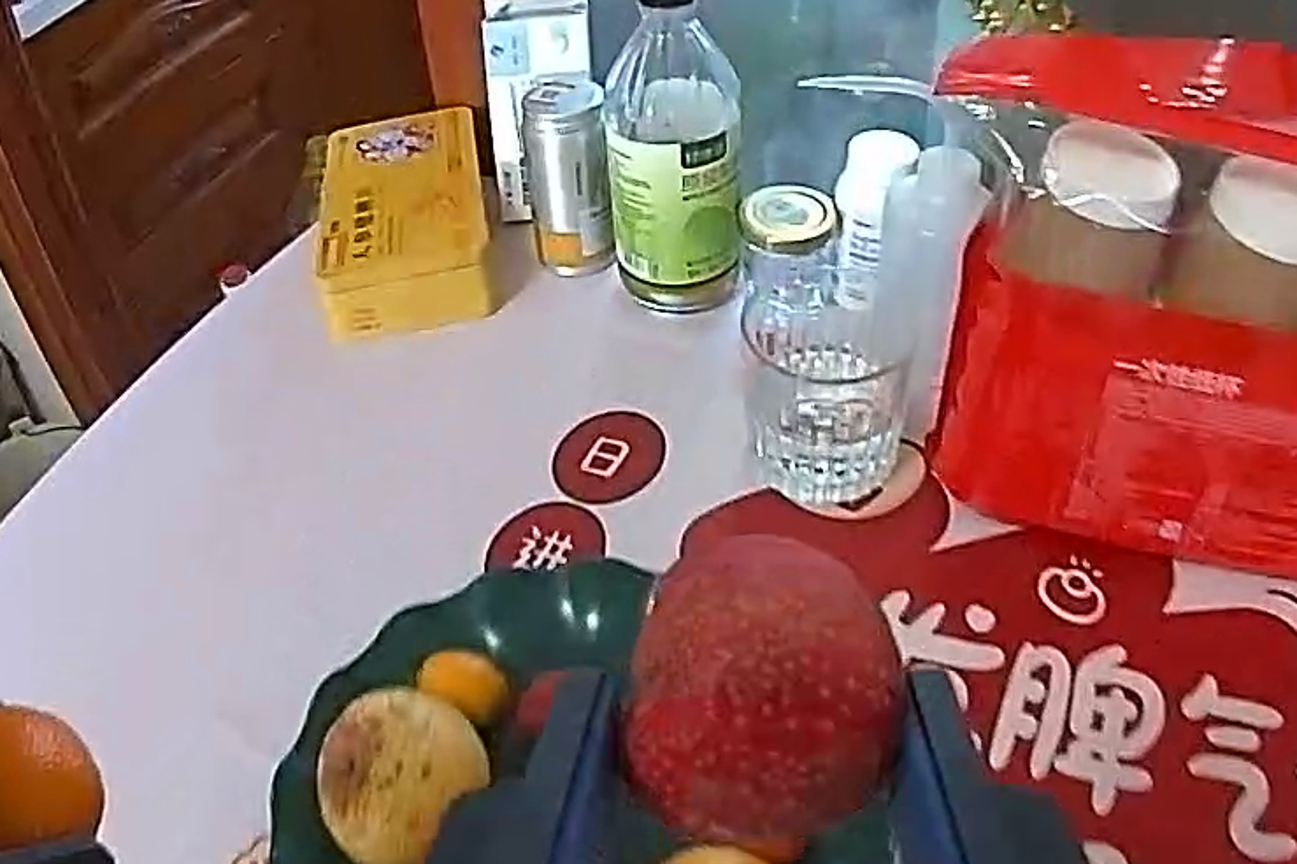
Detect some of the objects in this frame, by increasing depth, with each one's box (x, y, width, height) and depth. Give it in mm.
1. clear drinking glass: [742, 292, 164, 216], 480 mm
2. glass jar: [739, 184, 102, 146], 574 mm
3. silver can: [520, 76, 94, 198], 581 mm
4. yellow box: [314, 107, 183, 234], 610 mm

